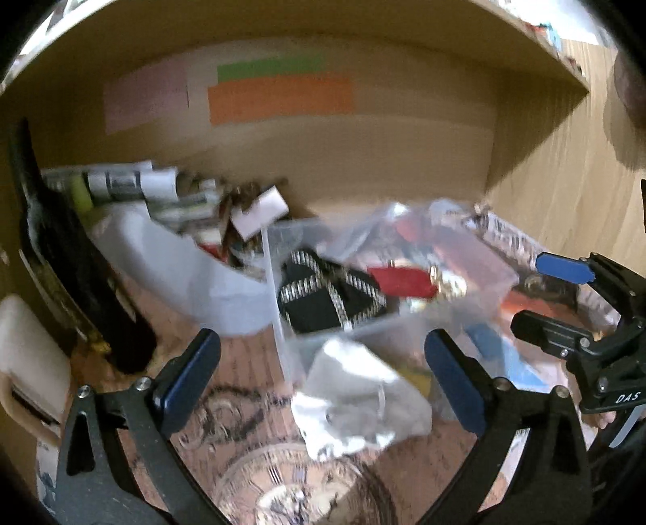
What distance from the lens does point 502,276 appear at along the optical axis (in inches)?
9.08

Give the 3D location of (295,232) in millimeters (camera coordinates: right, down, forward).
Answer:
(-32, -33, 292)

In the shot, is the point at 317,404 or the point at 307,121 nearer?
the point at 317,404

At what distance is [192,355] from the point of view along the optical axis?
8.1 cm

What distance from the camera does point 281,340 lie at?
154 mm

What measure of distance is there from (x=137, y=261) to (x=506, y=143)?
620 mm

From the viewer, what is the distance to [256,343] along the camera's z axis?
0.242m

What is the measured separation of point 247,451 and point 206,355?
0.425 ft

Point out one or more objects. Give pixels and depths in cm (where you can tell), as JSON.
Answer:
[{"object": "clear plastic bin", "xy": [477, 307]}, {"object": "gold ornament", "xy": [444, 283], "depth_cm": 27.0}, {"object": "white box", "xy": [261, 212], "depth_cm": 30.6}]

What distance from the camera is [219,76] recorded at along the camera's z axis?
24.6 cm

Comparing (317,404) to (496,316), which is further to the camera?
(496,316)

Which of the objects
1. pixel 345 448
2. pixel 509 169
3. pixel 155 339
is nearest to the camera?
pixel 345 448

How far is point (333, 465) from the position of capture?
140 millimetres

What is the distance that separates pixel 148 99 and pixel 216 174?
0.168 m

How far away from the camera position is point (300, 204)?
0.391 meters

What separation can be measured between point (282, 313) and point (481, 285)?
251 mm

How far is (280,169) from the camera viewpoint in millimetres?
351

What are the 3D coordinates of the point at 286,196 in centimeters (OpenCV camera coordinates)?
(-5.7, -10.1, 37.8)
